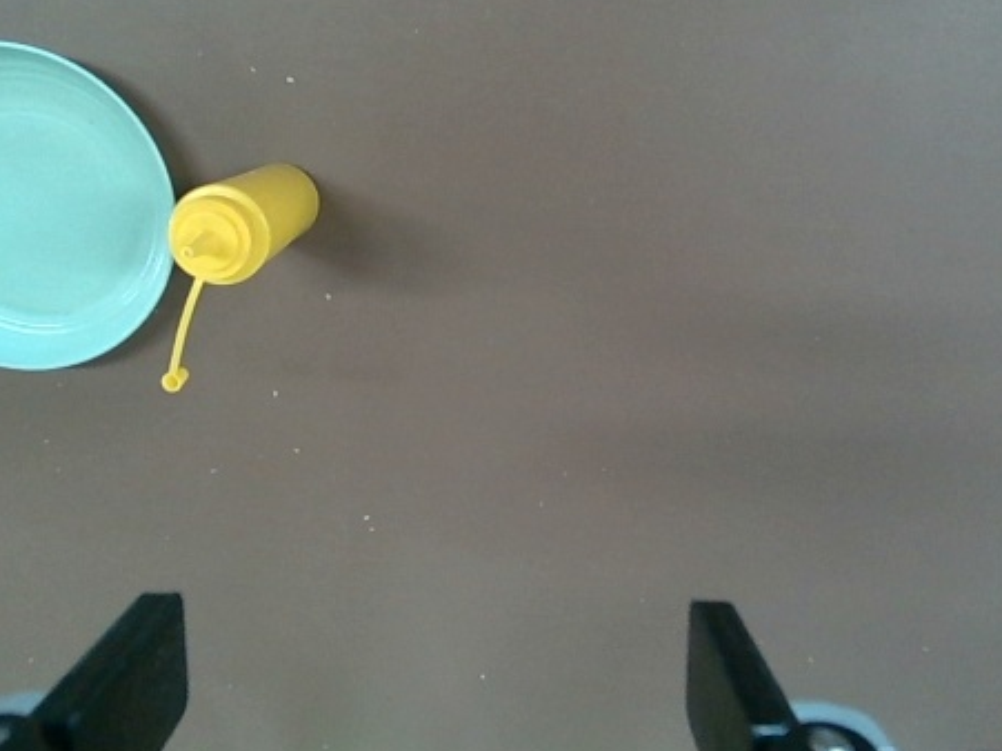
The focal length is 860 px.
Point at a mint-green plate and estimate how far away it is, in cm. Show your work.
Position in the image: (9, 196)
Opposite edges: (7, 43), (7, 365)
Span in pixels = 365 - 43 = 322 px
True span: about 19.7 cm
Distance = focal length * true span / span in pixels = 860 * 19.7 / 322 = 52.6 cm
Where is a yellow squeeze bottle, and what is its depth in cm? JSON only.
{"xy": [236, 223], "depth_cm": 39.0}
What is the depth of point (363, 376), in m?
0.566
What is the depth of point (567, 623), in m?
0.615
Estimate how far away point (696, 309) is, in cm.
55.6
